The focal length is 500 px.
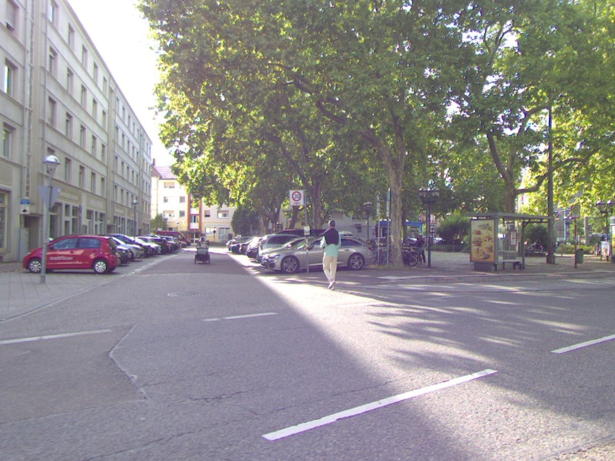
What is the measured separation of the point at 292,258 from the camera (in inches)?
793

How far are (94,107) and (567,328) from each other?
141 feet

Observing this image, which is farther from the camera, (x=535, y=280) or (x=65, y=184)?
(x=65, y=184)

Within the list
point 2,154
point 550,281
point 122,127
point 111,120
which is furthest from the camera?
point 122,127

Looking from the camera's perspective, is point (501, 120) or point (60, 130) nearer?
point (501, 120)

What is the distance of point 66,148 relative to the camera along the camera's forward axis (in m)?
34.3

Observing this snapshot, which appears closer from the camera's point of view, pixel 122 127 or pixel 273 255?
pixel 273 255

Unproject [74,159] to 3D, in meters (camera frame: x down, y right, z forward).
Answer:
(-5.06, -17.33, 36.37)

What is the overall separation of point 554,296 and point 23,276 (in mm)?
15060

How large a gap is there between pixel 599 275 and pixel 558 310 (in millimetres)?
13586

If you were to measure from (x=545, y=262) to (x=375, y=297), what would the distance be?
1815 cm

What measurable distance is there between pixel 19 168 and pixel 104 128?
22.6m

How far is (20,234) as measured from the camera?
81.6 feet

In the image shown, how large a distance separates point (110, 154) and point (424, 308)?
155ft

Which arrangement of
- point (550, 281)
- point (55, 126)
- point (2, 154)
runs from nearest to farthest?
point (550, 281) → point (2, 154) → point (55, 126)

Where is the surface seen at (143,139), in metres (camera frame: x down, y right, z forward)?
(-13.27, -24.93, 74.60)

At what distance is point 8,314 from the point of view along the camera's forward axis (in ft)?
27.8

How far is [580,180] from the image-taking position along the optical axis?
129ft

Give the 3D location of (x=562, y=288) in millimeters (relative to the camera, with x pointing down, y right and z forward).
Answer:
(1547, 7131, 14307)

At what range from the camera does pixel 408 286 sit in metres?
13.9

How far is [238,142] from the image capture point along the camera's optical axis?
39.1 meters

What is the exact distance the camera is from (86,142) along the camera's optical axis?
39.8 metres

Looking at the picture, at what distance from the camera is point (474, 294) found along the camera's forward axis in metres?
12.0
